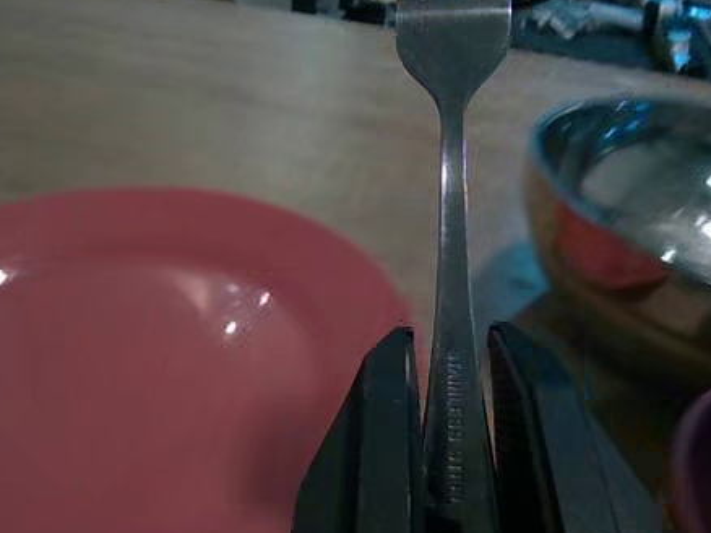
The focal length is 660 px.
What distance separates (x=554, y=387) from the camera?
0.08 m

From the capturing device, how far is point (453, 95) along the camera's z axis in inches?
6.23

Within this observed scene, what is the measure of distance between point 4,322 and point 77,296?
0.03 metres

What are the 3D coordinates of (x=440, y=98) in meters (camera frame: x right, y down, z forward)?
(0.020, -0.040, 0.158)

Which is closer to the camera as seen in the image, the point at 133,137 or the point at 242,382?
the point at 242,382

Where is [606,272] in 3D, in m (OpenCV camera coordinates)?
(0.072, 0.002, 0.190)

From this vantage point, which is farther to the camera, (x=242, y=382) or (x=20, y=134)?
(x=20, y=134)

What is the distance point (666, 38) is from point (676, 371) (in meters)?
1.62

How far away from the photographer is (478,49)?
0.16 m

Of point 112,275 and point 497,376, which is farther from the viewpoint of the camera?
point 112,275

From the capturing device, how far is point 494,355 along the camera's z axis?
0.317 ft

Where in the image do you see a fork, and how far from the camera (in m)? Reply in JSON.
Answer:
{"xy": [453, 205], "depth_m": 0.136}

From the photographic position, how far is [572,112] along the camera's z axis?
24.8 centimetres

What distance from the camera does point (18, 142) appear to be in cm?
35.8

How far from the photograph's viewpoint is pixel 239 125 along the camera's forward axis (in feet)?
1.30

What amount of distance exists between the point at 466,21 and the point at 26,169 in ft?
0.85

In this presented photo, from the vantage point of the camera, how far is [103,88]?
16.96 inches

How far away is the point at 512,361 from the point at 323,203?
0.24 metres
